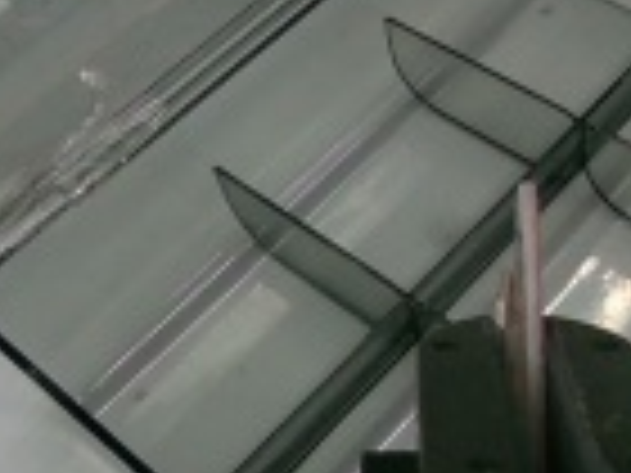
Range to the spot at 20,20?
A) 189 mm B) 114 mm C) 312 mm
C)
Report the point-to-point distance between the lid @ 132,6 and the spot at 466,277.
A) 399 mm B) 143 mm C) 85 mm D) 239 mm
B)
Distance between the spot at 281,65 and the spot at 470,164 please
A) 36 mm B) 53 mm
B)
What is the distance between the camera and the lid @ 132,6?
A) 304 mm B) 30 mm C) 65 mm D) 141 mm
A)
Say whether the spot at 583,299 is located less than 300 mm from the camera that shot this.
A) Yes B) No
A)
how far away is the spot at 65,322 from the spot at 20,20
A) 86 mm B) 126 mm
B)
